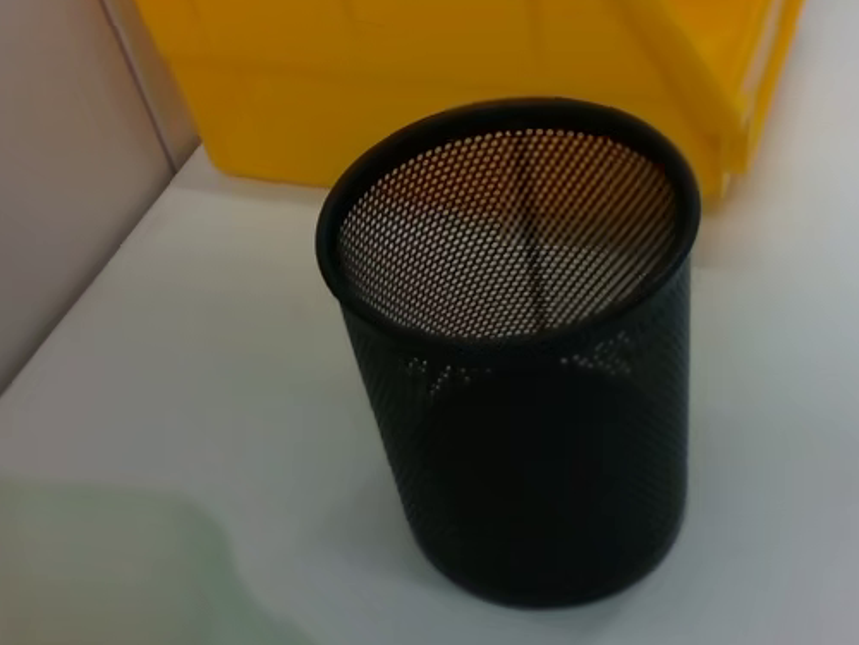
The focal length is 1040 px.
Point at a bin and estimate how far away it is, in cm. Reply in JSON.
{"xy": [442, 36], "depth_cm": 32.6}
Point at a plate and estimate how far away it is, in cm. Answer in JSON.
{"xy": [66, 621], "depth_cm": 26.2}
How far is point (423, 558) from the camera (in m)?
0.292
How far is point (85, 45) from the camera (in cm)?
38.8
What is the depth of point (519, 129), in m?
0.256
